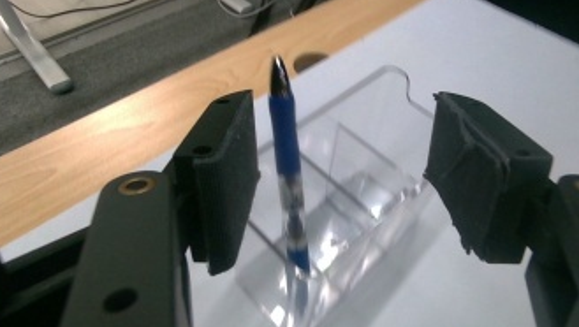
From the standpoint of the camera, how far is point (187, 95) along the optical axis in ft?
1.230

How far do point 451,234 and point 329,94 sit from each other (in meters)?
0.165

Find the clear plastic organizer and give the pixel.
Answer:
(359, 203)

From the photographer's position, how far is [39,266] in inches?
2.87

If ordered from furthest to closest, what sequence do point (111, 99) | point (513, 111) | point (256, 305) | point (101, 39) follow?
point (101, 39), point (111, 99), point (513, 111), point (256, 305)

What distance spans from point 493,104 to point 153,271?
375 mm

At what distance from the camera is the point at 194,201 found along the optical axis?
86 millimetres

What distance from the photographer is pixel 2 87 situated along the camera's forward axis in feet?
4.189

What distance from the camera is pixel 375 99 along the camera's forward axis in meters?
0.223

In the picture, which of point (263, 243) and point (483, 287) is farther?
point (483, 287)

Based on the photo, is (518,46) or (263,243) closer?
(263,243)

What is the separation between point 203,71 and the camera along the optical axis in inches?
15.75

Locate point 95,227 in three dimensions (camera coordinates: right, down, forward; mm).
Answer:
(-33, 11, 68)

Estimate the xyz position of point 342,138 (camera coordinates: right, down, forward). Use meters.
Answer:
(0.031, -0.015, 0.218)

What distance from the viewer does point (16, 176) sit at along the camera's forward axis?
312mm

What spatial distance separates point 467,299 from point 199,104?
0.278 meters

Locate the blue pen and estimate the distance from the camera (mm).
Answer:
[293,185], 183 mm

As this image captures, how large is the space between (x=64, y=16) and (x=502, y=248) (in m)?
1.821

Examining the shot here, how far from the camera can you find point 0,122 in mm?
1187
